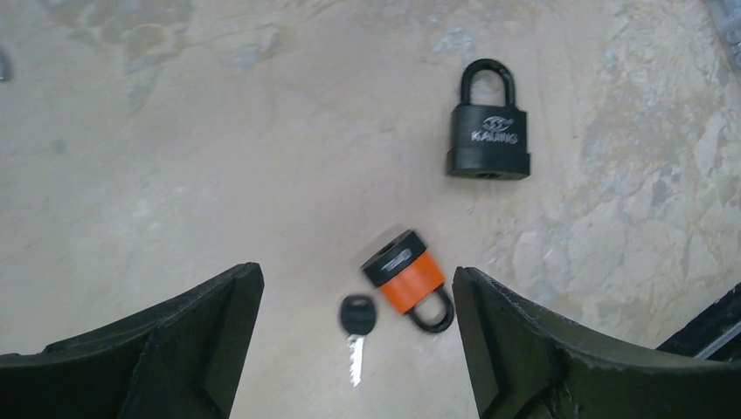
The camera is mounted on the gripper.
Of the black padlock near [487, 154] and the key, the object farther from the gripper's fingertips is the black padlock.
With the orange padlock near [402, 271] and the black shackle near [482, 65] compared, the object at the smaller distance from the fingertips is the orange padlock.
